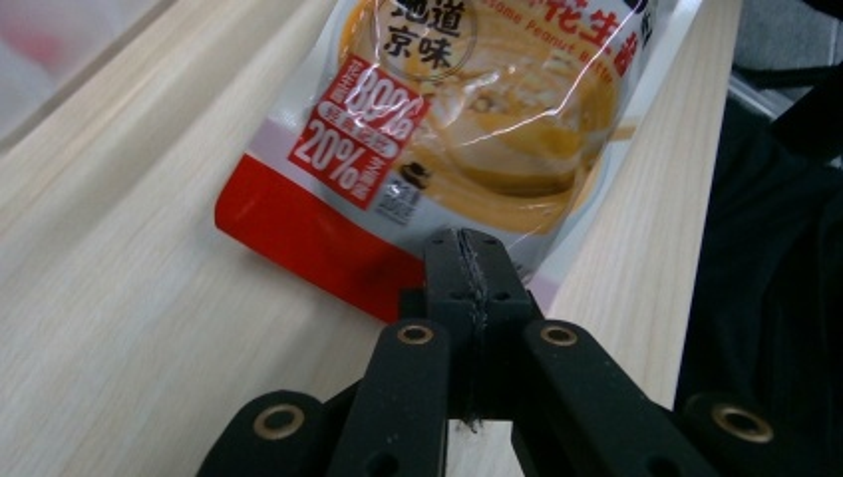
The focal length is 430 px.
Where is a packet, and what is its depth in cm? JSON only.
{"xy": [438, 128], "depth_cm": 11.7}
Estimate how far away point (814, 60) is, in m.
1.213
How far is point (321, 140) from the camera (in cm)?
11.4
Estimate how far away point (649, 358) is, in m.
0.140
